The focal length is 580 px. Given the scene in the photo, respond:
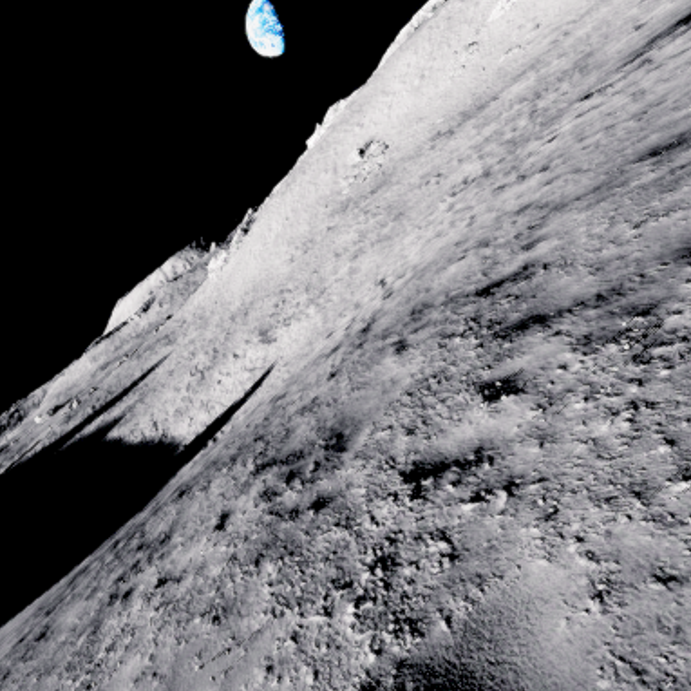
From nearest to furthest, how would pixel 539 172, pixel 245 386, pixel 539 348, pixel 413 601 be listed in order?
pixel 413 601, pixel 539 348, pixel 539 172, pixel 245 386

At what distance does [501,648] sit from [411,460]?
246 centimetres

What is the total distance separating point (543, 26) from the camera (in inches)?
1983

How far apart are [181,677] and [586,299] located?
191 inches

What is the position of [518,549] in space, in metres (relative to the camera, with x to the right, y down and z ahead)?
(0.95, 1.14, 3.29)

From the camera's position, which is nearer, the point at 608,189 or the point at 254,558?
the point at 254,558

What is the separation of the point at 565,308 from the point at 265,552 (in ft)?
12.2

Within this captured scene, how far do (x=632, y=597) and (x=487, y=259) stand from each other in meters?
7.91

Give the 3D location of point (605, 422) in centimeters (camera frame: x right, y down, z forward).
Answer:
(161, 50, 384)

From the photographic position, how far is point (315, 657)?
357 centimetres

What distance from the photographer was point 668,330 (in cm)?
434

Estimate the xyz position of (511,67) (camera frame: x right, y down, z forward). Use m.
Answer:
(12.96, -22.24, 49.91)

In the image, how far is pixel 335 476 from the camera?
6.08 meters

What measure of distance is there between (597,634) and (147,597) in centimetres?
591

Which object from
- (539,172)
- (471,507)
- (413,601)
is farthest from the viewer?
(539,172)

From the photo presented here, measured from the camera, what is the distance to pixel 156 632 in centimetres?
548

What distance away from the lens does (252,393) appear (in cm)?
3433

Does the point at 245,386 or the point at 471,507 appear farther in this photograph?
the point at 245,386

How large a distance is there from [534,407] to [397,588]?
1.76 meters

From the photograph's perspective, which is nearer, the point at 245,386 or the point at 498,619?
the point at 498,619

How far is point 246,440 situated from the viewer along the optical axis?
491 inches

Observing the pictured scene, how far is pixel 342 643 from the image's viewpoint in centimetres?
354

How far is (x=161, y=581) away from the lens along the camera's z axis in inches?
276
